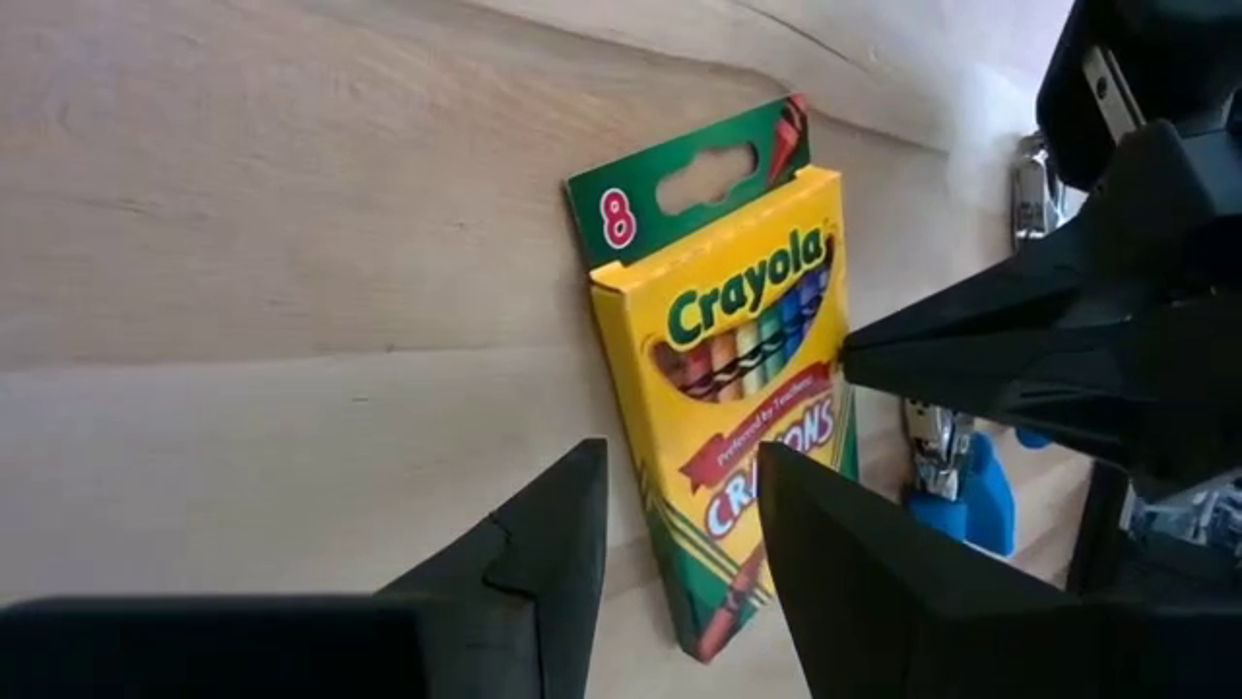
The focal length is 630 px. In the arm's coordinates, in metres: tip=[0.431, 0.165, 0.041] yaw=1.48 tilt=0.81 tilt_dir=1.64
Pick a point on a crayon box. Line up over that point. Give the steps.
Crayon box: pixel (748, 389)
Where the gripper would land: (601, 435)
Offset right in the image ≈ 0.032 m
Offset up in the image ≈ 0.005 m
Image right, in the arm's axes = (cos(yaw), sin(yaw)) = (cos(1.48), sin(1.48)) = (0.091, 0.996)
Image up, in the arm's axes = (-sin(yaw), cos(yaw)) = (-0.996, 0.091)
Move = offset right × image right + offset up × image up = 0.032 × (0.091, 0.996) + 0.005 × (-0.996, 0.091) = (-0.002, 0.032) m
Target = tip + move = (0.431, 0.165) + (-0.002, 0.032) = (0.429, 0.197) m
Distance to move = √((-0.002)² + 0.032²) = 0.032 m
Already lined up (within 0.02 m)? 0.032 ≥ 0.02, so no
